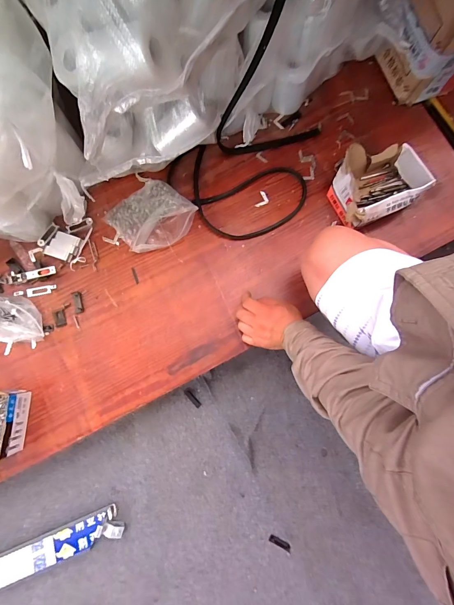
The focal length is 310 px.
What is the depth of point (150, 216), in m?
0.618
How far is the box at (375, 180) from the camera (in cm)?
63.9
